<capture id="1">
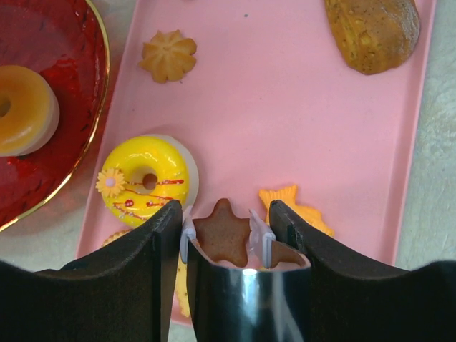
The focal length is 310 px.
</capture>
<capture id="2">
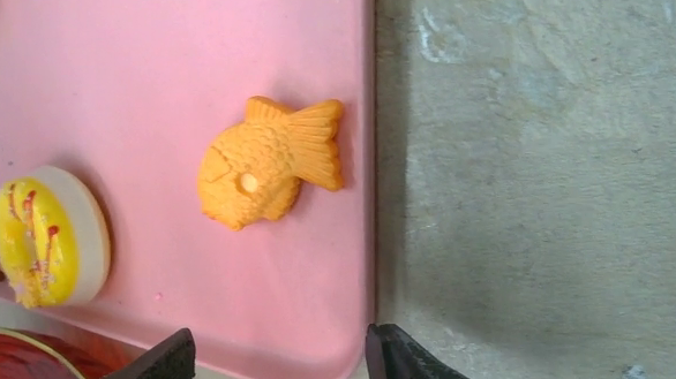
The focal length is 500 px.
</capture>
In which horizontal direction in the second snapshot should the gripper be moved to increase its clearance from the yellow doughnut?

right

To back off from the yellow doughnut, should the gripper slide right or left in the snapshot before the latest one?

right

